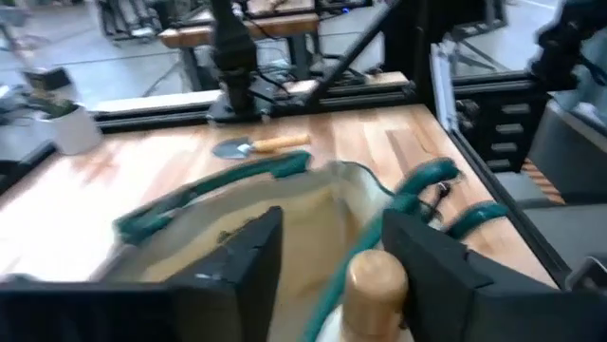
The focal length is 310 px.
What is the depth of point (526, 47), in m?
2.923
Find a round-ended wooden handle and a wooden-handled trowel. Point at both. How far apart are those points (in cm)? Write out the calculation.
Round-ended wooden handle: pixel (376, 276), depth ~ 7.8 cm
Wooden-handled trowel: pixel (234, 148), depth ~ 53.1 cm
Difference across the image ~ 15.6 cm
Depth difference = 53.1 - 7.8 = 45.3 cm
Distance = sqrt(difference across the image**2 + depth difference**2) = sqrt(15.6**2 + 45.3**2) = 47.9 cm
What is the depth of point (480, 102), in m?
0.595
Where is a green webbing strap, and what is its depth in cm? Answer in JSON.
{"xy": [144, 221], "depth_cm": 18.0}
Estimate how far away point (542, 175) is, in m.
1.679
